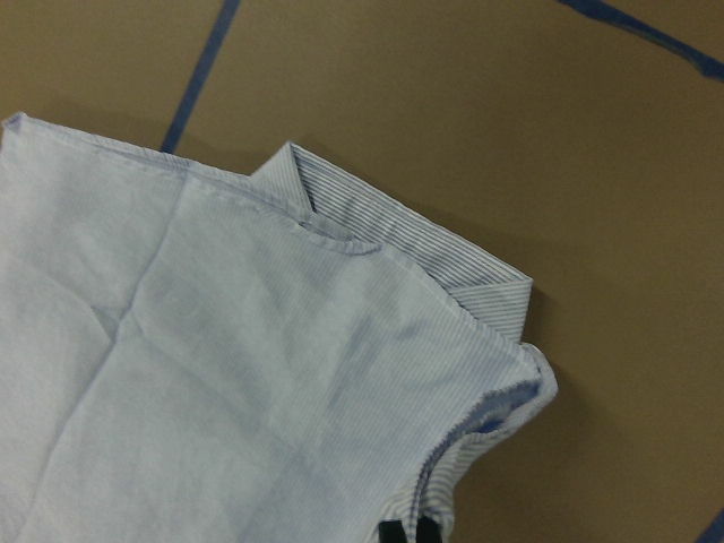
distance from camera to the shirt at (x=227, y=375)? 34.4 cm
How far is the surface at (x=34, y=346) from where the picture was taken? 38.3 cm
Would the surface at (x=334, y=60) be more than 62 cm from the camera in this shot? No
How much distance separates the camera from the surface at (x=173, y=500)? 36.7 cm
